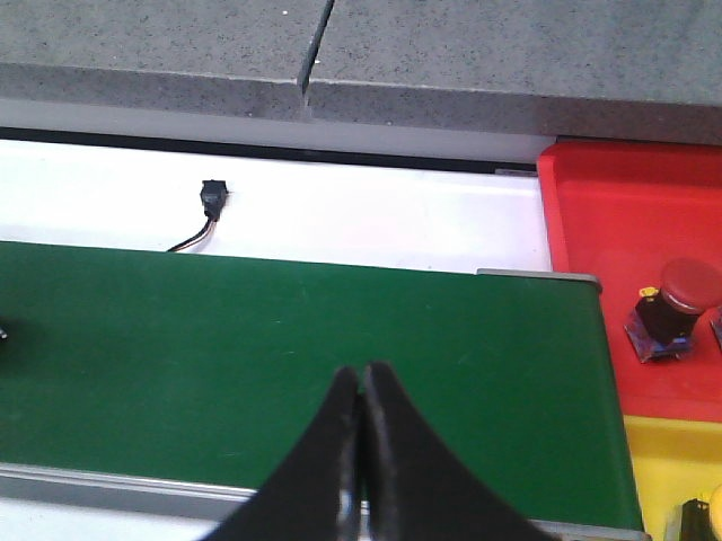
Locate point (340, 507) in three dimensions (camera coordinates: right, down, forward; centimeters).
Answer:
(-0.2, 3.0, 6.7)

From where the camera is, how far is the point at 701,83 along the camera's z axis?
1.459 feet

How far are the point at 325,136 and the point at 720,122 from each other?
0.323 metres

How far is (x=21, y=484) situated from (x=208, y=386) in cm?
11.7

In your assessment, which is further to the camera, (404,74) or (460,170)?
(460,170)

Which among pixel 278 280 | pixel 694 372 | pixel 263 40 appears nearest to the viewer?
pixel 278 280

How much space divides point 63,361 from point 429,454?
313mm

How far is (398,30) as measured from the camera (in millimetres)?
503

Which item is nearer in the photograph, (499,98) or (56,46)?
(499,98)

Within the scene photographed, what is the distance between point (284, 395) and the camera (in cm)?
31.5

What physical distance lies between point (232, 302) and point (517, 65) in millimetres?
304

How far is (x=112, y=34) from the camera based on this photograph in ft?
1.659

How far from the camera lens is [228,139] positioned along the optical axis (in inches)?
21.23

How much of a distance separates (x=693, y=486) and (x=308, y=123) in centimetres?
38.9

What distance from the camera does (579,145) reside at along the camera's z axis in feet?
1.579

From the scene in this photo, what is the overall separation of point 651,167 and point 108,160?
0.498 meters

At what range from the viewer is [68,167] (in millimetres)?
538

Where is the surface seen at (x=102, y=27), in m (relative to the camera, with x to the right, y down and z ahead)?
(-0.234, -0.211, 0.513)

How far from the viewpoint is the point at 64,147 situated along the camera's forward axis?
55.7cm

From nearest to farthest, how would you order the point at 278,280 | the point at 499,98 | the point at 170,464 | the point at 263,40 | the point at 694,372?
1. the point at 170,464
2. the point at 278,280
3. the point at 694,372
4. the point at 499,98
5. the point at 263,40

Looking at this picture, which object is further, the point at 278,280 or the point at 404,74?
the point at 404,74

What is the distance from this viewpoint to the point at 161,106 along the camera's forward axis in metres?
0.497

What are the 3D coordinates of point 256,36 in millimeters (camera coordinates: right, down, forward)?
(-90, -197, 499)
